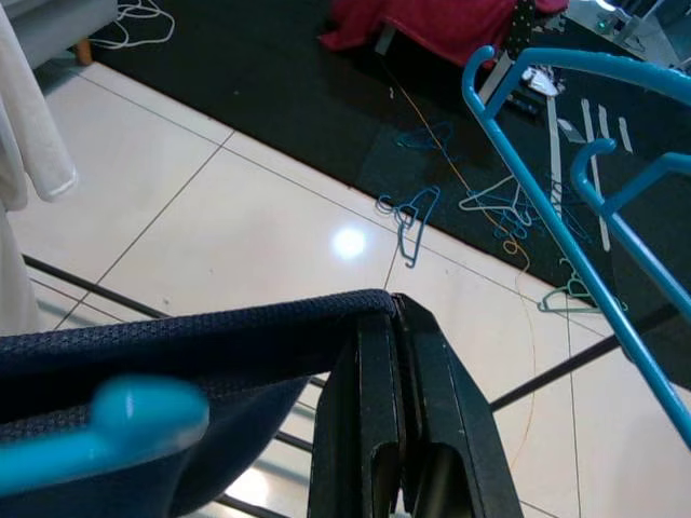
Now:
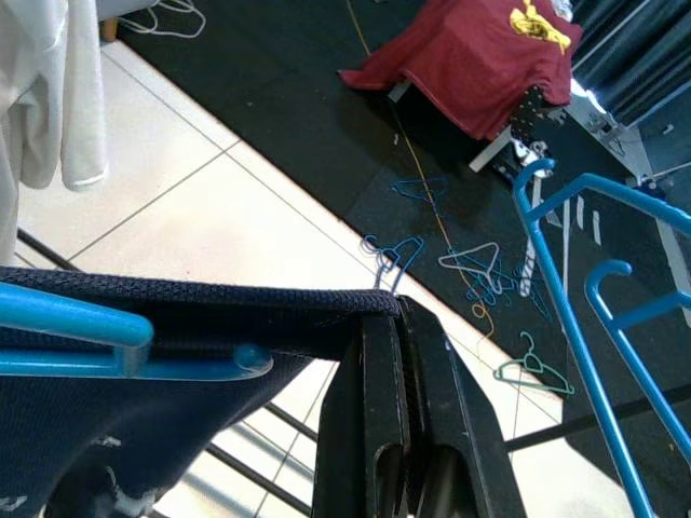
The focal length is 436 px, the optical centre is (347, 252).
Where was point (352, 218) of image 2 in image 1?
[362, 183]
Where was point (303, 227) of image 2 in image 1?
[315, 202]
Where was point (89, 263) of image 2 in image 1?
[116, 283]
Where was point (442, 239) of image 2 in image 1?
[458, 183]
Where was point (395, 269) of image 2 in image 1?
[416, 223]
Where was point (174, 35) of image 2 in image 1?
[147, 42]
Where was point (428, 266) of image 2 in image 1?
[448, 213]
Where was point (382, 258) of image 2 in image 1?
[400, 215]
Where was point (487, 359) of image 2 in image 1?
[529, 294]
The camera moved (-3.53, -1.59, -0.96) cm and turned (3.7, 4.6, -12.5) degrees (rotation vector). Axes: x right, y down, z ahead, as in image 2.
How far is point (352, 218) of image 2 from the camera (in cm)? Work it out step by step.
Match in image 1: (362, 183)
Lens distortion: small
Corrected for the turn = (362, 183) rotated by (-3.7, -4.6, 12.5) degrees = (339, 212)
Parallax in x = 339 − 352 = -13 px
Pixels from centre = 339 − 347 = -8 px
Depth = (focal length × move right − pixels from centre × move ahead) ÷ parallax = (436 × (-3.53) − (-8) × (-0.96)) ÷ (-13) = (-1539.08 − 7.68) ÷ (-13) = -1546.76 ÷ (-13) = 119.0 cm
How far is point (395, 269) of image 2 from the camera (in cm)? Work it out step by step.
Match in image 1: (416, 223)
Lens distortion: small
Corrected for the turn = (416, 223) rotated by (-3.7, -4.6, 12.5) degrees = (382, 263)
Parallax in x = 382 − 395 = -13 px
Pixels from centre = 382 − 347 = 35 px
Depth = (focal length × move right − pixels from centre × move ahead) ÷ parallax = (436 × (-3.53) − 35 × (-0.96)) ÷ (-13) = (-1539.08 − (-33.6)) ÷ (-13) = -1505.48 ÷ (-13) = 115.8 cm
